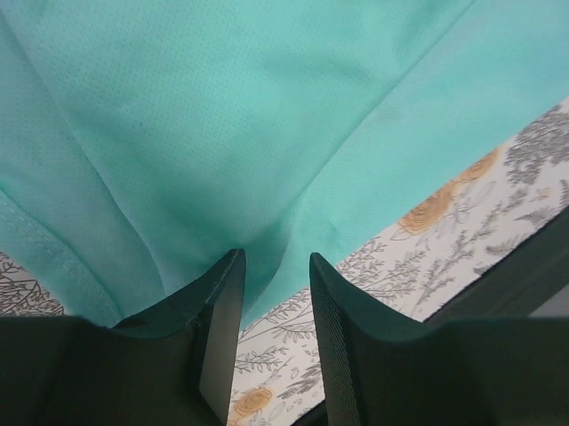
(1) Estimate depth: the point at (376, 222).
(1) 0.334 m
(2) 1.084 m
(3) 0.186 m
(4) 0.602 m
Solution: 3
(2) How much distance separates the camera from the point at (500, 173)?
(1) 0.218 m
(2) 0.125 m
Solution: 1
(3) Depth estimate for the point at (221, 112), please.
(1) 0.560 m
(2) 0.125 m
(3) 0.265 m
(4) 0.059 m
Solution: 2
(4) Camera distance of the point at (142, 48)?
(1) 0.076 m
(2) 0.108 m
Solution: 2
(5) Please tell me the depth of the point at (182, 122) as seen from the camera.
(1) 0.122 m
(2) 0.406 m
(3) 0.223 m
(4) 0.742 m
Solution: 1
(6) Let me know the depth of the point at (369, 41).
(1) 0.131 m
(2) 0.041 m
(3) 0.023 m
(4) 0.073 m
Solution: 1
(7) Find the depth of the point at (367, 59).
(1) 0.134 m
(2) 0.240 m
Solution: 1
(8) Next, the distance between the point at (369, 41) and the point at (367, 59).
Solution: 0.007 m.
